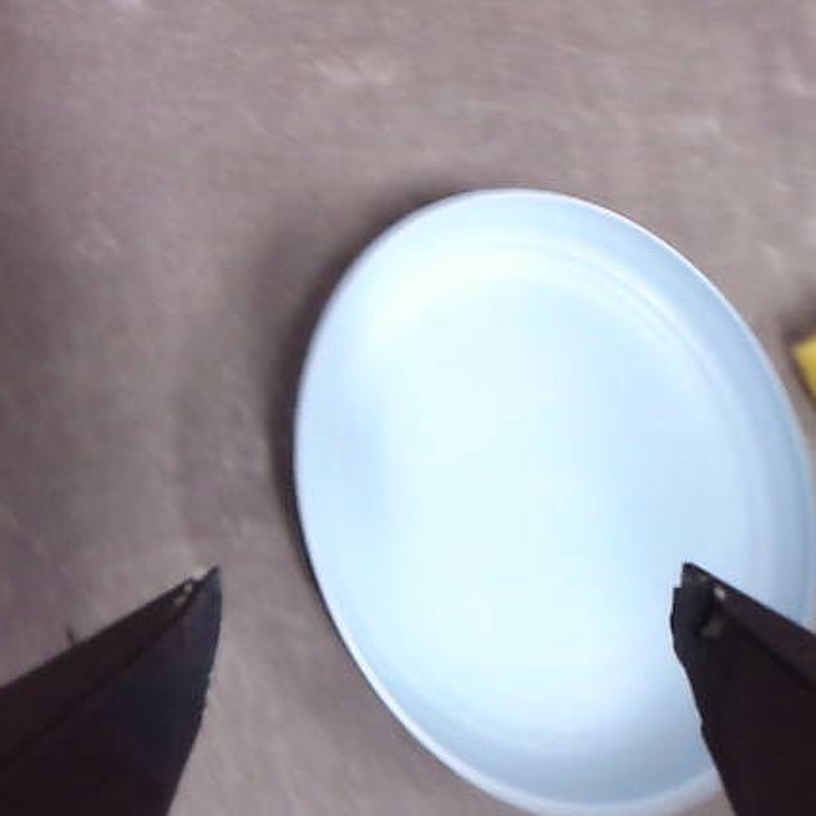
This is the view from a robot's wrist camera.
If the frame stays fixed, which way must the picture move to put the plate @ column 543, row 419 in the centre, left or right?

Left.

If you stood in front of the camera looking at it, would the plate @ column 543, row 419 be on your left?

Yes.

